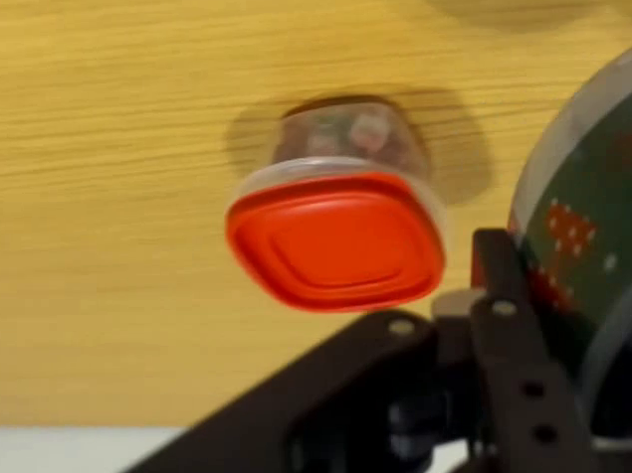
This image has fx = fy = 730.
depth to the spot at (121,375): 80.3 cm
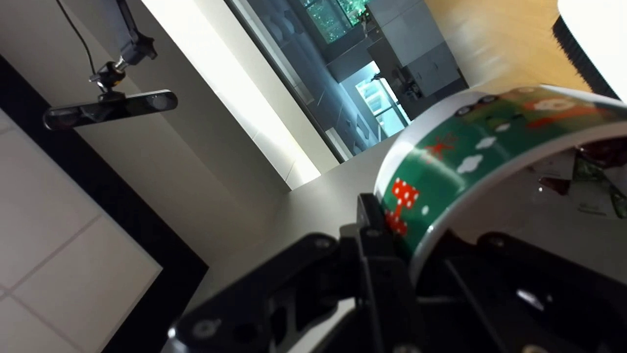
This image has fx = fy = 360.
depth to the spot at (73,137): 214.1 cm
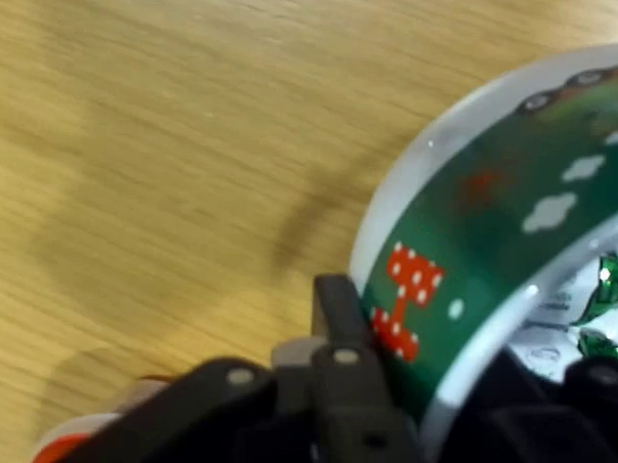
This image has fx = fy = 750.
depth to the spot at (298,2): 28.9 cm
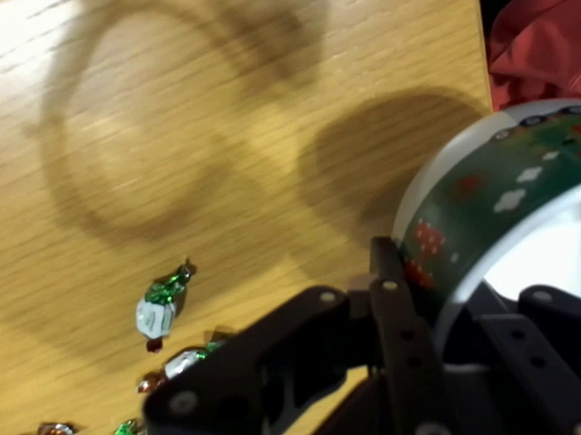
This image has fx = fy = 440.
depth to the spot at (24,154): 20.3 cm
